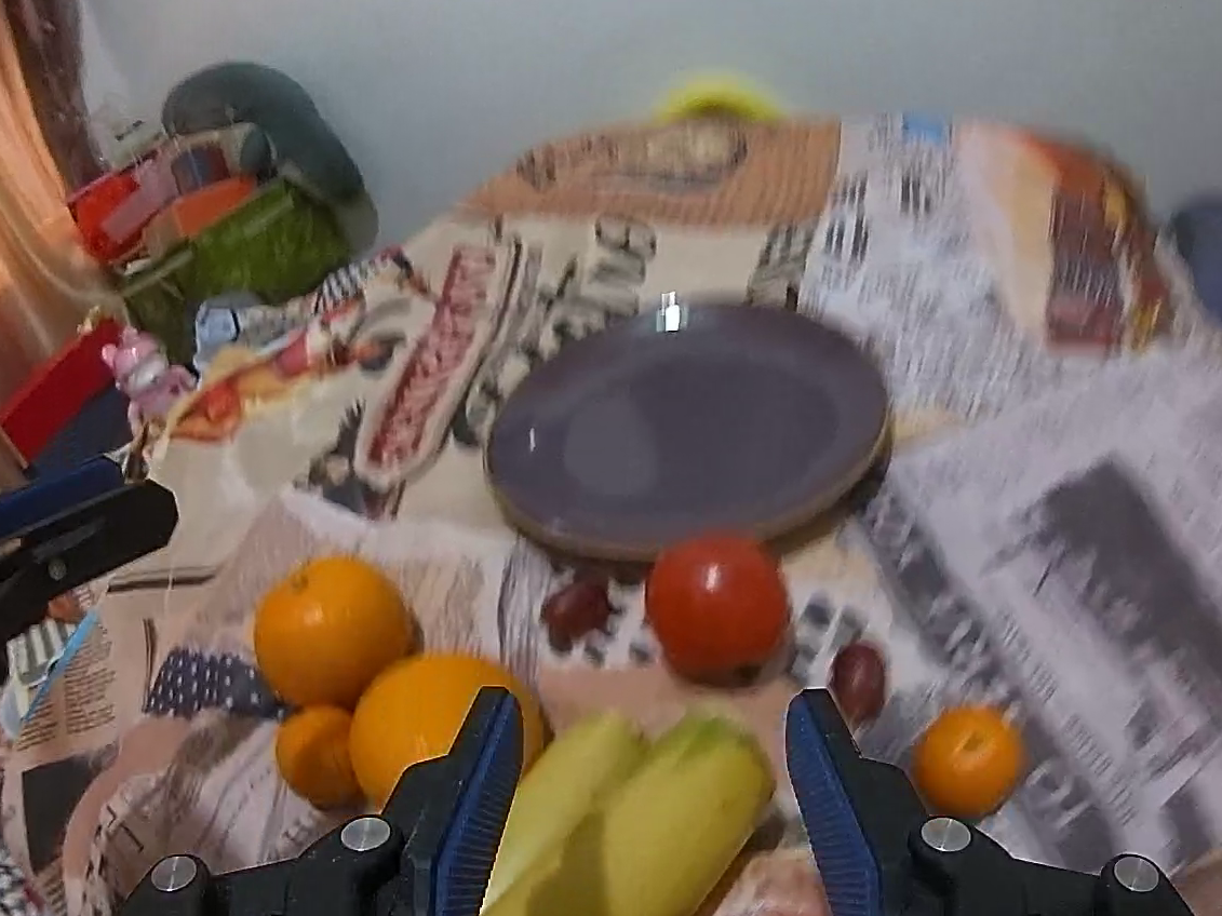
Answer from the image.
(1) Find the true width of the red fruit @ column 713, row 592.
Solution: 4.5 cm
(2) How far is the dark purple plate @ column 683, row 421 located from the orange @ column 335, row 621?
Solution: 18.5 cm
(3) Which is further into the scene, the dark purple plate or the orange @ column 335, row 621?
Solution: the dark purple plate
